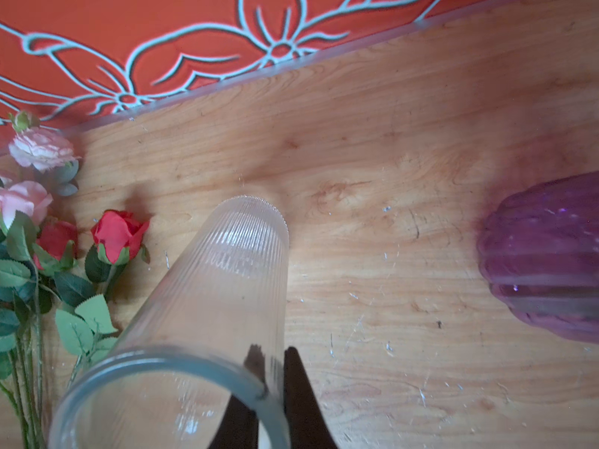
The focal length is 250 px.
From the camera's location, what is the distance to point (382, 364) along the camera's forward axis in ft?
0.794

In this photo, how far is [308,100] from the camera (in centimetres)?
28.9

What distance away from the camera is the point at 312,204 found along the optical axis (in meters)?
0.272

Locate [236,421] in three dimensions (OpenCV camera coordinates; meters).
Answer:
(-0.016, 0.045, 0.062)

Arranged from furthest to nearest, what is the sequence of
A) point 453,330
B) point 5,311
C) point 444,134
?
point 5,311
point 444,134
point 453,330

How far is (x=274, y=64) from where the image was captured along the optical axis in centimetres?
30.9

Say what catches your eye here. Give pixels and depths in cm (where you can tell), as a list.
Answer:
- clear vase (225,272)
- purple vase (562,253): 15.6 cm

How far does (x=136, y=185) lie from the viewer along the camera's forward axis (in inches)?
12.40

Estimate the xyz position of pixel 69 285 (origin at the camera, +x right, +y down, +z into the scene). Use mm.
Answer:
(-263, 66, 262)

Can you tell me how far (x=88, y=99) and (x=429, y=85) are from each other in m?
0.441

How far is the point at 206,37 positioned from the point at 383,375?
0.374 metres

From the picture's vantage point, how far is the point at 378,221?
259 mm

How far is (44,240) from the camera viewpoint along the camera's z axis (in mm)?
281

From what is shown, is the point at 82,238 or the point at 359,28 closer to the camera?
the point at 359,28

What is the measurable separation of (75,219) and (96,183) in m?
0.057

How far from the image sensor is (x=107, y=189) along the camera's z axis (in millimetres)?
322

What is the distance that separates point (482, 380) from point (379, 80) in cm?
27.8

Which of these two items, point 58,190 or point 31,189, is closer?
point 31,189
